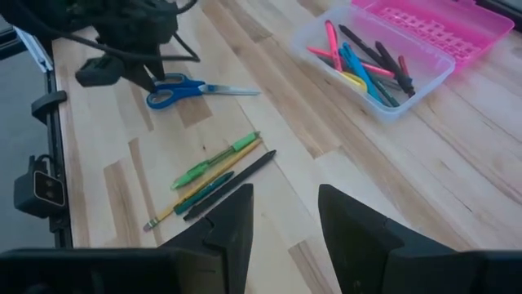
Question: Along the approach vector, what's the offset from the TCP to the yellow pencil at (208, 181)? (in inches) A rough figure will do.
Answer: 9 inches.

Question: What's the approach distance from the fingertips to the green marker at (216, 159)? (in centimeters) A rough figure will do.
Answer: Roughly 24 centimeters ahead of the tips.

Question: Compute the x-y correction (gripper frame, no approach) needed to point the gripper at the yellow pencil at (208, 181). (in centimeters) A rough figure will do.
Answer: It's 8 centimeters left and 11 centimeters down.

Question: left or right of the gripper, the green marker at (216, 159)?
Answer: It's left for the green marker at (216, 159).

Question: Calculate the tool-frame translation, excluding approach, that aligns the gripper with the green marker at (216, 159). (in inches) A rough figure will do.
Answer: Shift 3 inches left and 3 inches down.

